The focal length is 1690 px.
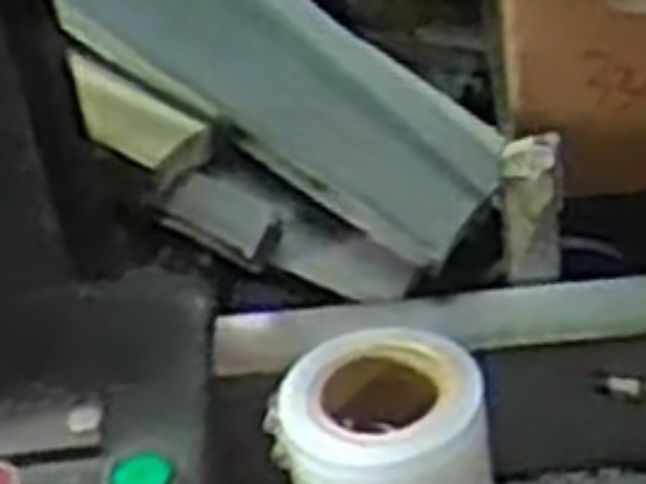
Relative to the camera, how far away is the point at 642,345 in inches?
28.38

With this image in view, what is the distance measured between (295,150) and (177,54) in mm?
74

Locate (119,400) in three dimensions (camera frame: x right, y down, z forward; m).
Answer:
(-0.084, 0.066, 0.714)

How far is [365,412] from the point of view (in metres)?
0.677

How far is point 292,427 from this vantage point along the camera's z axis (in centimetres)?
66.5

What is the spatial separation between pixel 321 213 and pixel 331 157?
0.088ft

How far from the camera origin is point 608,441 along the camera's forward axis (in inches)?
29.70

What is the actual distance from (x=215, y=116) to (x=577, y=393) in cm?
20.2

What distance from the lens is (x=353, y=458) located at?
0.651 metres

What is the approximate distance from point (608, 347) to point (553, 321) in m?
0.027

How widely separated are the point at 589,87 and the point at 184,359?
21.9 cm

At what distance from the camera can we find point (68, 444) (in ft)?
2.287

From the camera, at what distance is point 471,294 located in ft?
2.435

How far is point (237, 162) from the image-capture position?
2.517 ft

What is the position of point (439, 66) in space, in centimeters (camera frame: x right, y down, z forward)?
(6.4, -9.6, 92.2)

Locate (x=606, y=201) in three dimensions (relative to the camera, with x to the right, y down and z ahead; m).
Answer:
(0.134, -0.019, 0.794)

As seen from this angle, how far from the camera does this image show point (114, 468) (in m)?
0.667
